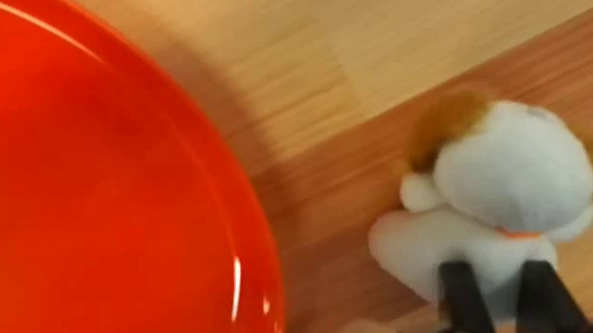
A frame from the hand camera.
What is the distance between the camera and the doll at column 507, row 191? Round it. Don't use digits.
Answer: sixteen centimetres
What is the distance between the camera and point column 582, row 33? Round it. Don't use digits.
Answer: seventeen centimetres
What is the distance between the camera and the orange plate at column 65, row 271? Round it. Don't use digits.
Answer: twenty centimetres
